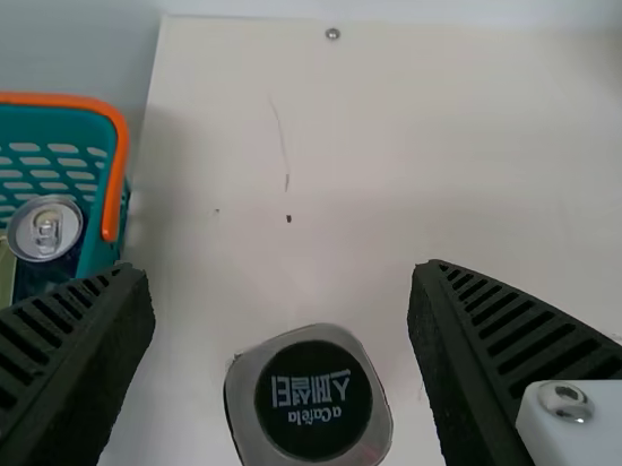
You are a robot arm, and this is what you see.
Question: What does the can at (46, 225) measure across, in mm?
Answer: 54 mm

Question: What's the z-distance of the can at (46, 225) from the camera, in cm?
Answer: 32.9 cm

